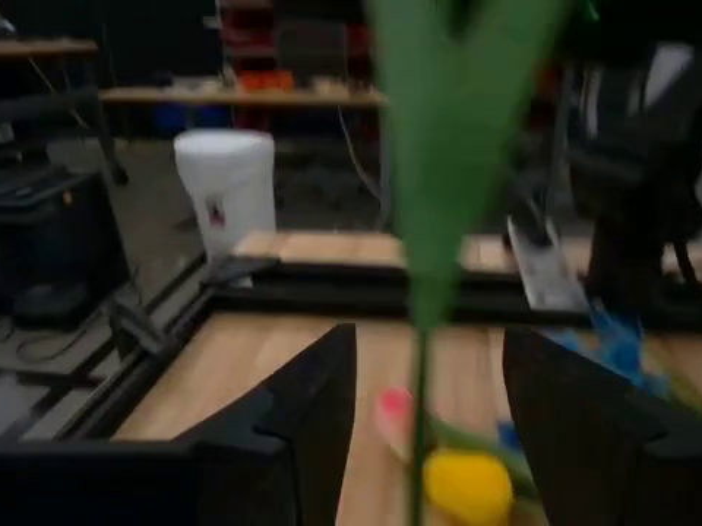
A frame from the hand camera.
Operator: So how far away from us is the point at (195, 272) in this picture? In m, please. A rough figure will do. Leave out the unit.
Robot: 2.3
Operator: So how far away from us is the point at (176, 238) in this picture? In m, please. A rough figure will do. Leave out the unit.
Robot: 2.7
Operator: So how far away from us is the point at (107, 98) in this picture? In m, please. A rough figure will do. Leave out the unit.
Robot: 2.7
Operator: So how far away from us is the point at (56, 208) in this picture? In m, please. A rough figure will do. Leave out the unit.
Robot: 1.9
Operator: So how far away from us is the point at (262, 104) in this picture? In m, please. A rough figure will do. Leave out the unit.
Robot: 2.4
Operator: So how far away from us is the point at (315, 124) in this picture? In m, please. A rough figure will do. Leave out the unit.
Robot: 3.0
